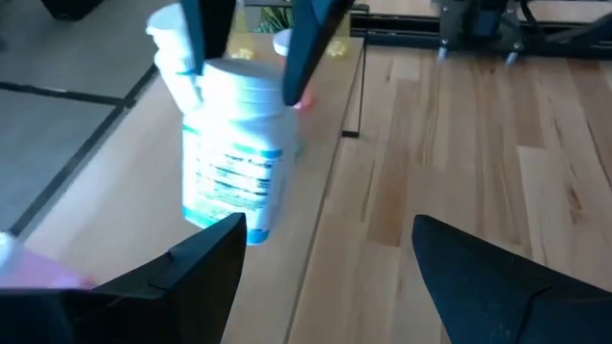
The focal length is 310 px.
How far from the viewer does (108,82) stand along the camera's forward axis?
79.88 inches

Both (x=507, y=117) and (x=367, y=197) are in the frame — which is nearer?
(x=367, y=197)

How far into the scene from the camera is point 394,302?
0.31 m

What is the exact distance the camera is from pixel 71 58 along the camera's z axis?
88.42 inches

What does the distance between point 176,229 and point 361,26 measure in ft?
1.65

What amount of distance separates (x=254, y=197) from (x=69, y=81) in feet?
8.41

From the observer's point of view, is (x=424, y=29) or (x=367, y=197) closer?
(x=367, y=197)

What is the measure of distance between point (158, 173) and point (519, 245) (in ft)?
1.18

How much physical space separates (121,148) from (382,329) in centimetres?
28.5

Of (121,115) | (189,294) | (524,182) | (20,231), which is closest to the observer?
(189,294)

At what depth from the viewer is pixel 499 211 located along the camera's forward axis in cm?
35.2

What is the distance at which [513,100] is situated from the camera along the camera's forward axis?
1.471 ft

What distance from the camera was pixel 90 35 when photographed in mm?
2415

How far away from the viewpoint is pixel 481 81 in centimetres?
47.8

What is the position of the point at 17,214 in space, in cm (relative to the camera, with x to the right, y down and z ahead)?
(-138.2, 20.4, 148.6)

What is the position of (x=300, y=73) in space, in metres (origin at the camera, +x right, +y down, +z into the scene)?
(-0.002, -0.038, 0.121)

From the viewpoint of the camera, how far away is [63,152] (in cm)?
170.0
